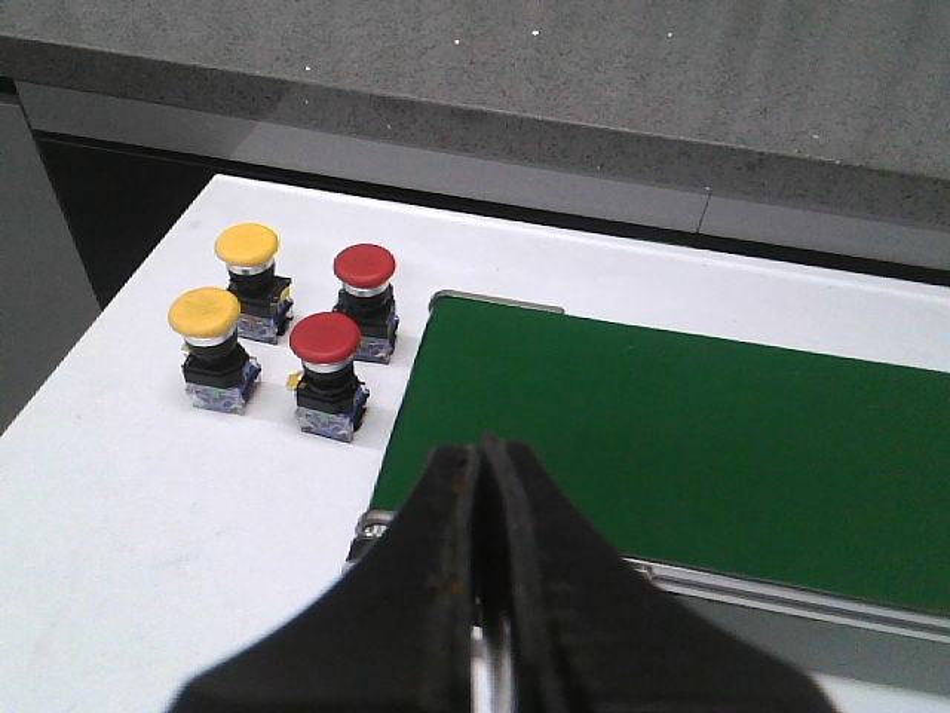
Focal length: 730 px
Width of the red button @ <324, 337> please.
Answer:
About 3.7 centimetres.
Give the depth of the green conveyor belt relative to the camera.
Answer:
About 36.3 centimetres.
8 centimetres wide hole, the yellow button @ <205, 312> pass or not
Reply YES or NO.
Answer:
YES.
